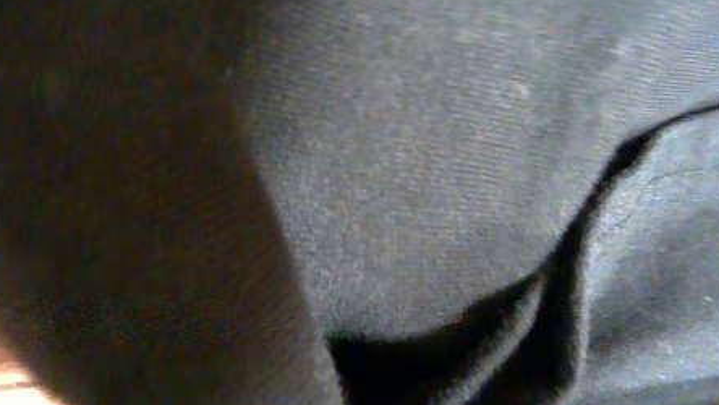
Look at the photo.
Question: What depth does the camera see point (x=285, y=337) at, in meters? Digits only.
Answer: 0.083

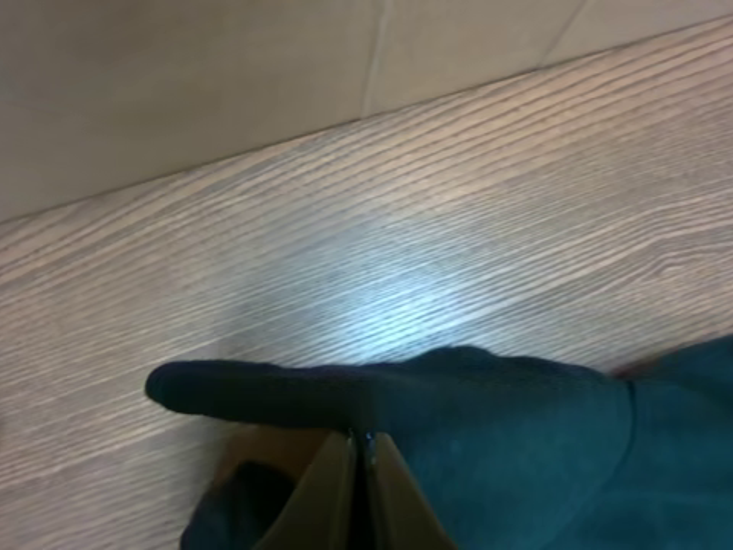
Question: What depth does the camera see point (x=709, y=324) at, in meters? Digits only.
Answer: 0.343

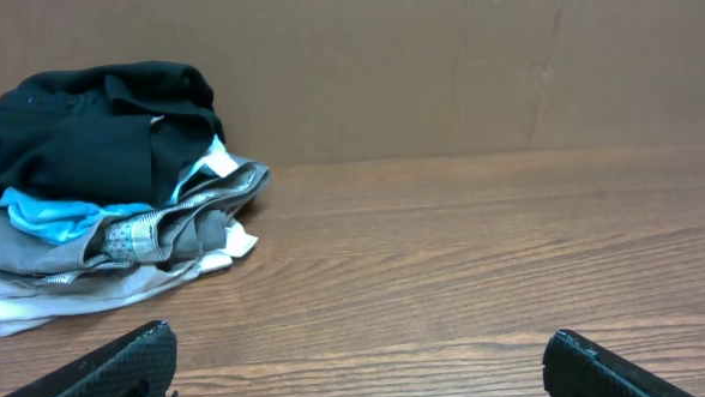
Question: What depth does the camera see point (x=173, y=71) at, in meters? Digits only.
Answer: 0.380

